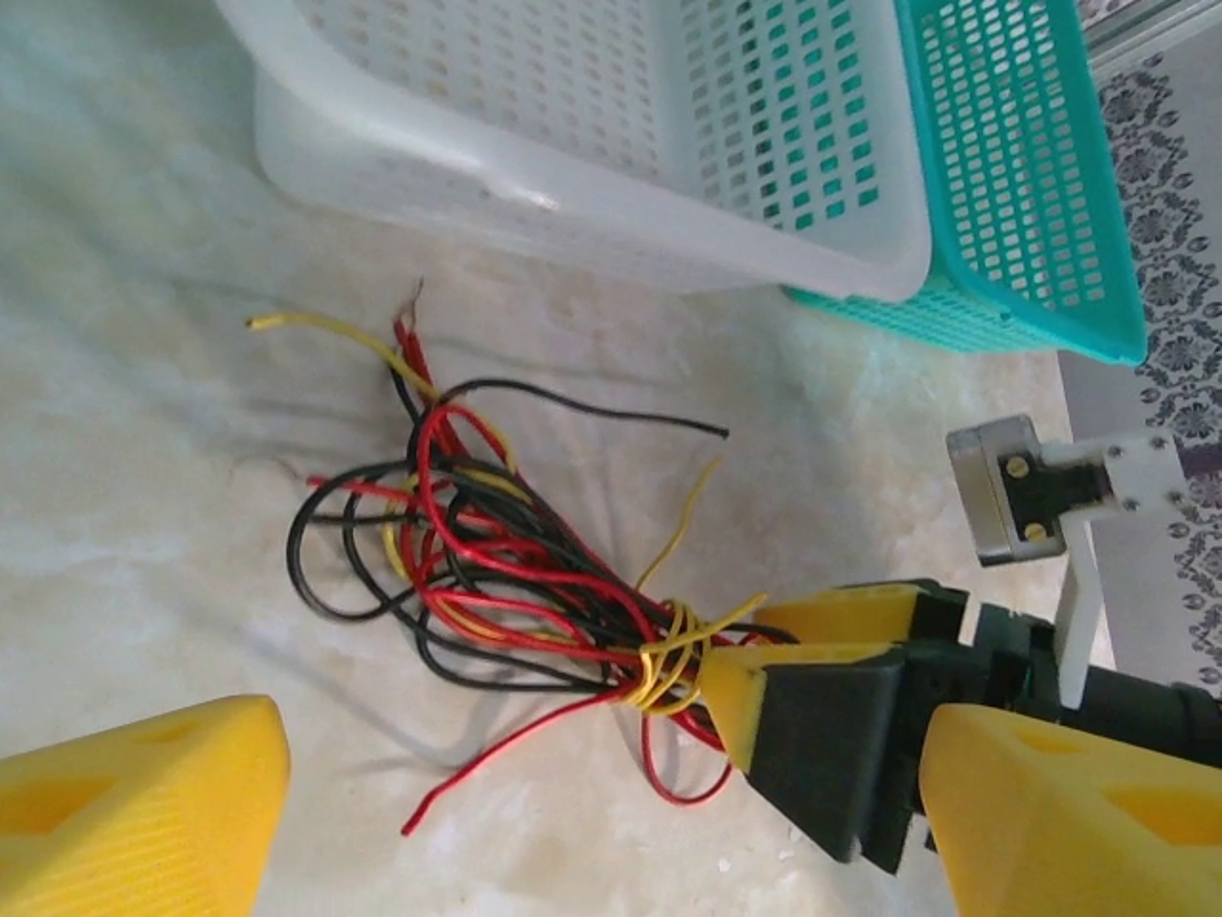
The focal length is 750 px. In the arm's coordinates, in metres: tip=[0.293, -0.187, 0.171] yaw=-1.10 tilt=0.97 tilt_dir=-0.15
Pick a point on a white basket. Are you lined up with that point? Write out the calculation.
White basket: pixel (680, 144)
Where the gripper would land if lowered straight down: (239, 702)
Offset right in the image ~ 0.161 m
Offset up in the image ~ 0.256 m
Image right, in the arm's axes = (cos(yaw), sin(yaw)) = (cos(-1.10), sin(-1.10)) = (0.454, -0.891)
Image up, in the arm's axes = (-sin(yaw), cos(yaw)) = (0.891, 0.454)
Move = offset right * image right + offset up * image up = 0.161 * (0.454, -0.891) + 0.256 * (0.891, 0.454) = (0.301, -0.027) m
New position = tip + move = (0.293, -0.187) + (0.301, -0.027) = (0.594, -0.214) m
Length of the move = sqrt(0.301**2 + (-0.027)**2) = 0.302 m
Lined up (within 0.02 m)? 0.302 >= 0.02, so no
